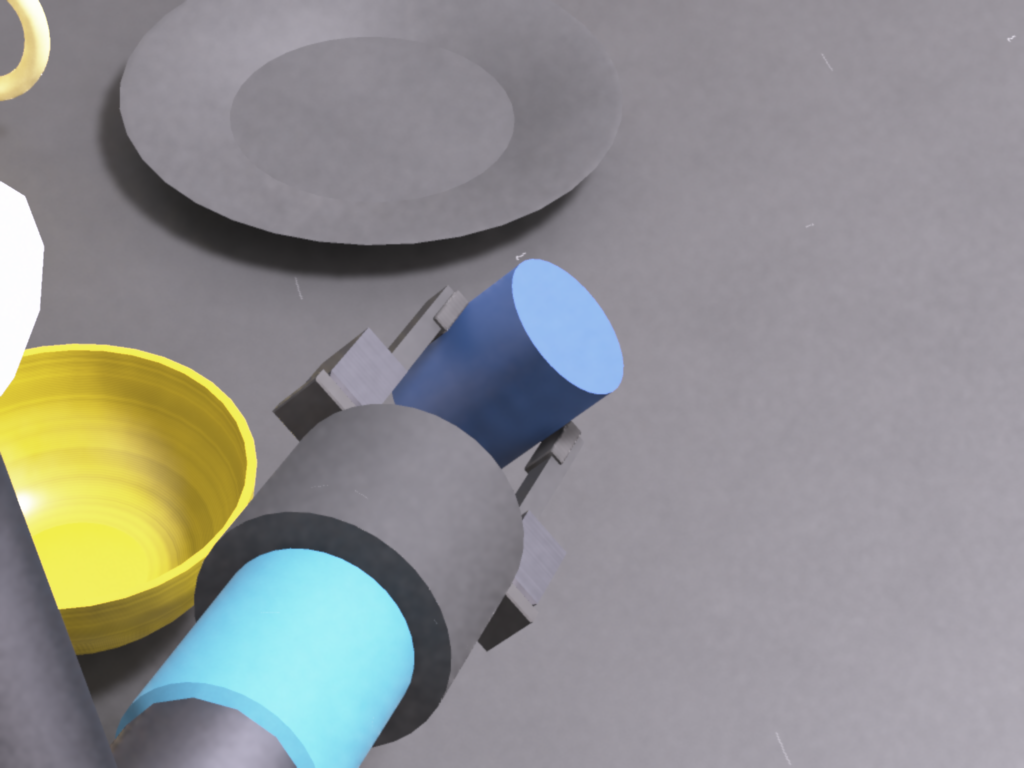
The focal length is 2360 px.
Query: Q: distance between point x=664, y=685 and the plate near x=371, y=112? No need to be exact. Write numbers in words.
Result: Thirty-four centimetres
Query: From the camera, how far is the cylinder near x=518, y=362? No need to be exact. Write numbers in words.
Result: Seventy centimetres
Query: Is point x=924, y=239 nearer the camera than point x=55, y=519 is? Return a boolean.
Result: False
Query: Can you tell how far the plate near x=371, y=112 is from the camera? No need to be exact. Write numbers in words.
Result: One hundred one centimetres
